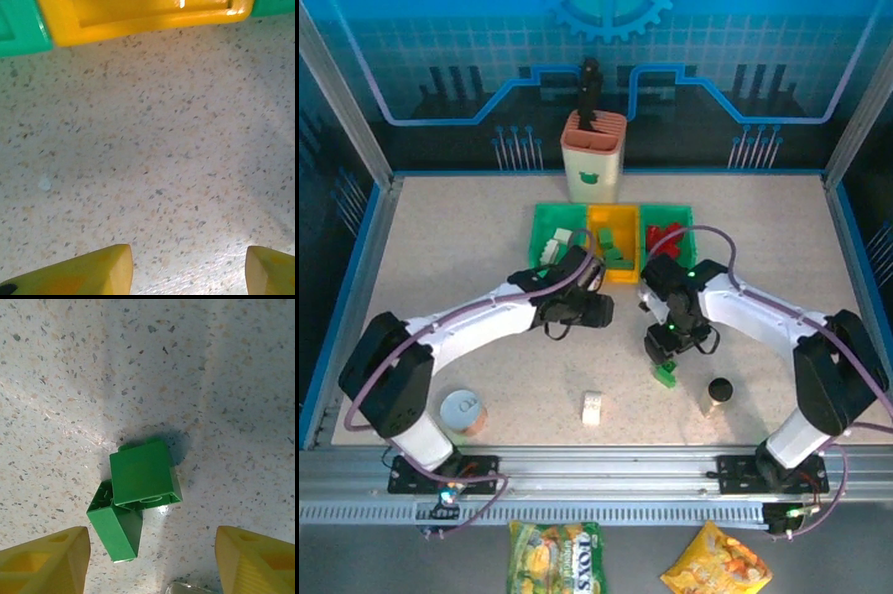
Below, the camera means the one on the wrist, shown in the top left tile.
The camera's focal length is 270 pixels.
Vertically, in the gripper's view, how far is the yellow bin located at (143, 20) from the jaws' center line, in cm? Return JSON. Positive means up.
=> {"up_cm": 7.7}
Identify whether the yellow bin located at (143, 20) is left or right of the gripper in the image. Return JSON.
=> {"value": "left"}
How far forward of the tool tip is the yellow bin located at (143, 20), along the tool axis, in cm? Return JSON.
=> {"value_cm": 10.2}
